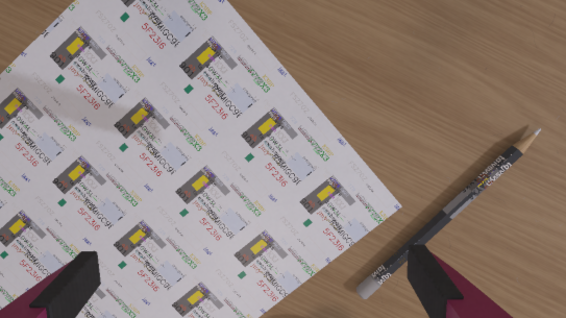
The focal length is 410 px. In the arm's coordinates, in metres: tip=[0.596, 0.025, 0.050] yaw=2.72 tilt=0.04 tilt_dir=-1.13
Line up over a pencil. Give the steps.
Pencil: at (446, 215)
Spot straight below the gripper: (268, 181)
Offset right in the image: about 0.101 m
Offset up in the image: about -0.018 m
Image right, in the arm's axes = (cos(yaw), sin(yaw)) = (cos(2.72), sin(2.72)) = (-0.912, 0.409)
Image up, in the arm's axes = (-sin(yaw), cos(yaw)) = (-0.409, -0.912)
Move = offset right * image right + offset up * image up = 0.101 * (-0.912, 0.409) + (-0.018) * (-0.409, -0.912) = (-0.085, 0.058) m
New position = tip + move = (0.596, 0.025) + (-0.085, 0.058) = (0.511, 0.083) m
Length of the move = sqrt((-0.085)^2 + 0.058^2) = 0.103 m
Lined up before the move (within 0.02 m)? 0.103 >= 0.02, so no
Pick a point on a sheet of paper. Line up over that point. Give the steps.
Sheet of paper: at (149, 160)
Spot straight below the gripper: (268, 181)
Offset right in the image: about -0.070 m
Offset up in the image: about 0.014 m
Image right, in the arm's axes = (cos(yaw), sin(yaw)) = (cos(2.72), sin(2.72)) = (-0.912, 0.409)
Image up, in the arm's axes = (-sin(yaw), cos(yaw)) = (-0.409, -0.912)
Move = offset right * image right + offset up * image up = -0.070 * (-0.912, 0.409) + 0.014 * (-0.409, -0.912) = (0.058, -0.041) m
New position = tip + move = (0.596, 0.025) + (0.058, -0.041) = (0.654, -0.016) m
Length of the move = sqrt(0.058^2 + (-0.041)^2) = 0.071 m
Lined up before the move (within 0.02 m)? 0.071 >= 0.02, so no
